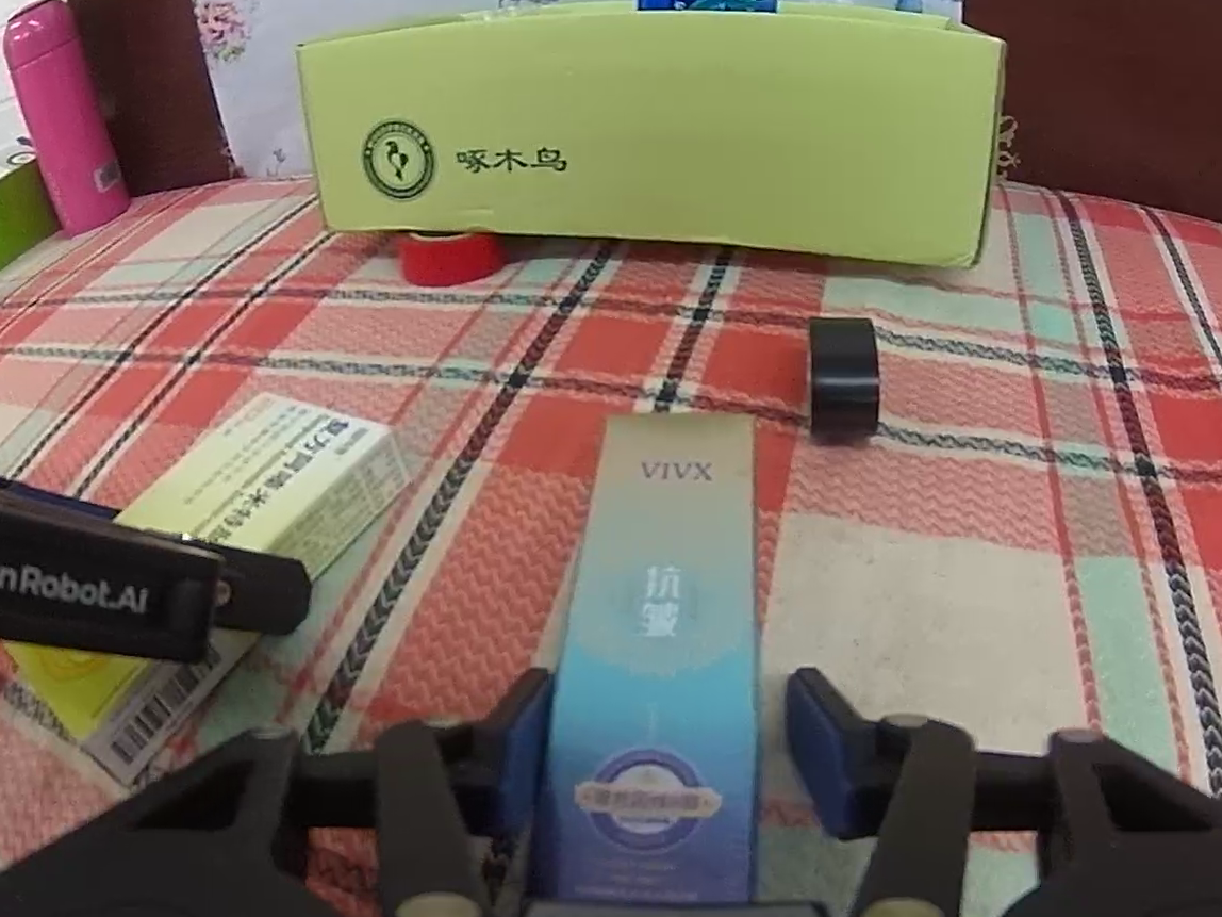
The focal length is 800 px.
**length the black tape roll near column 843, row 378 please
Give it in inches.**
Best guess, 1.4 in.

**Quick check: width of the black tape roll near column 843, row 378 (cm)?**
I'd say 2.0 cm.

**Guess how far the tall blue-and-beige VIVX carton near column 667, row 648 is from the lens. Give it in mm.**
That's 135 mm.

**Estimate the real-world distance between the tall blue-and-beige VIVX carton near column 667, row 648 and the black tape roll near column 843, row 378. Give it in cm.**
My estimate is 10.6 cm.

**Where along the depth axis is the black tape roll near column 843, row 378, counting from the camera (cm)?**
Its depth is about 21.0 cm.

